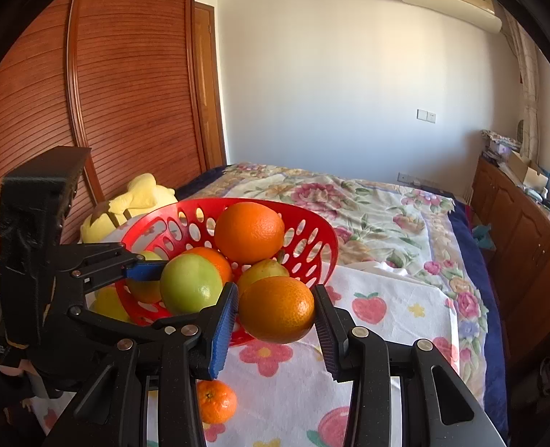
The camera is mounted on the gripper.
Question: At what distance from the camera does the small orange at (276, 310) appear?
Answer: around 94mm

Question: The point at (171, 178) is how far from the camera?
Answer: around 1097mm

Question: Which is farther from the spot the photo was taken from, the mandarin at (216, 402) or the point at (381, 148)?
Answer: the point at (381, 148)

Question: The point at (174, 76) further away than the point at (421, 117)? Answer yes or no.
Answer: no

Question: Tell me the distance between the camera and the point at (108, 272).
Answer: around 133mm

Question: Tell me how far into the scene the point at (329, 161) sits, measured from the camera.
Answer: around 1985mm

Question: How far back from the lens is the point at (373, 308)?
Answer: around 254mm

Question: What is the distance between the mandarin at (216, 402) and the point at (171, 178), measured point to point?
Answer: around 1153mm

